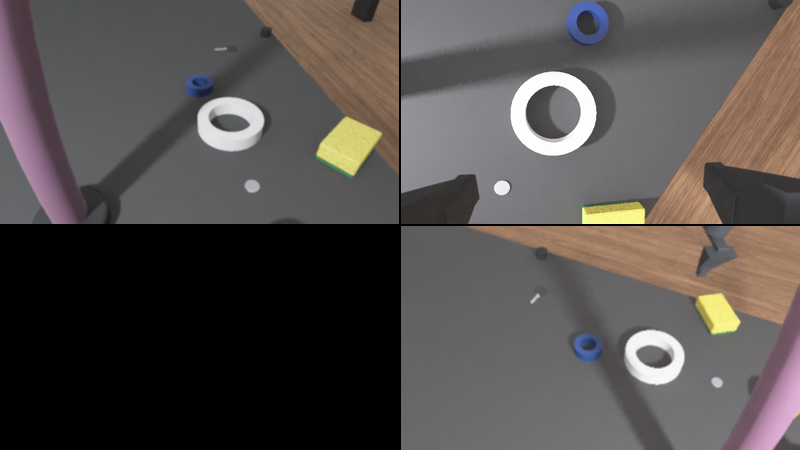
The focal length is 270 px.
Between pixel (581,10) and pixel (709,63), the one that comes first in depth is pixel (581,10).
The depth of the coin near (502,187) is 37 cm.
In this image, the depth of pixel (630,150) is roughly 41 cm.
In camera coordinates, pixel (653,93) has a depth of 40 cm.
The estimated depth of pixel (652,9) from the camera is 39 cm.
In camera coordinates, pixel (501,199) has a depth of 37 cm.
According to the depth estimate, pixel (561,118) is 38 cm from the camera.
